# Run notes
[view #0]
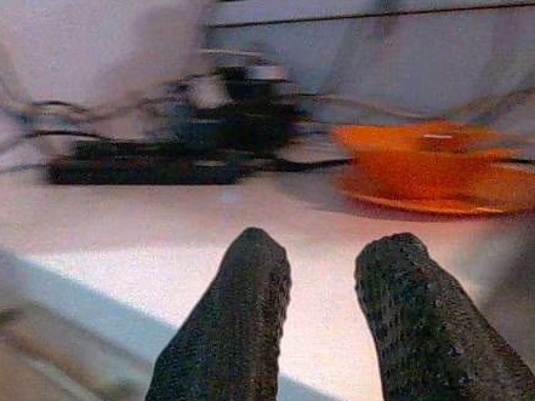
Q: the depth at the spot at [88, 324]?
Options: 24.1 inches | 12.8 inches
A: 12.8 inches
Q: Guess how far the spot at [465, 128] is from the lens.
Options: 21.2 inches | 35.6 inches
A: 21.2 inches
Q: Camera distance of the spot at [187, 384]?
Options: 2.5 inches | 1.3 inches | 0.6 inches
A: 2.5 inches
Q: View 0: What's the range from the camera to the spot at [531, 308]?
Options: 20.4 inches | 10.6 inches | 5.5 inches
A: 10.6 inches
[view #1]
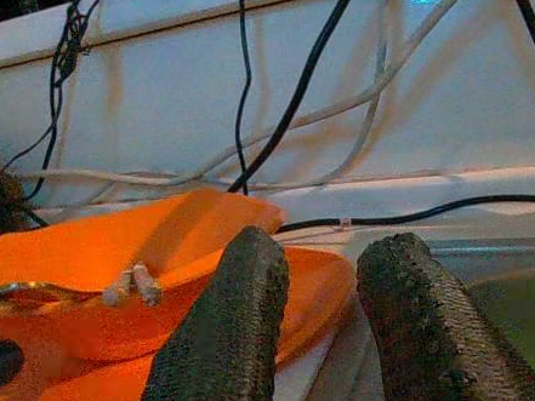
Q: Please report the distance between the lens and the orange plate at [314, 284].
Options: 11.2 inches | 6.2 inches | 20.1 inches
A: 11.2 inches
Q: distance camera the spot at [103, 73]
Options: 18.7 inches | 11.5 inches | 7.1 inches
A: 18.7 inches
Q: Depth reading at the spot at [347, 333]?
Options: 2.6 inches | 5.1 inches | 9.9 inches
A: 9.9 inches
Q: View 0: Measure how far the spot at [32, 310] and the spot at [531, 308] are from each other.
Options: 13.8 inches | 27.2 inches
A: 13.8 inches
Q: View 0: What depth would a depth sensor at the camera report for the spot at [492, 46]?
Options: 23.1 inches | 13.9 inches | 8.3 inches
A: 23.1 inches
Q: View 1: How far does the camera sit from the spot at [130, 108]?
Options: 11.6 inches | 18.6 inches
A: 18.6 inches
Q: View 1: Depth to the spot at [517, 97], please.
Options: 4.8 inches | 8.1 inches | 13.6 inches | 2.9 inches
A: 13.6 inches
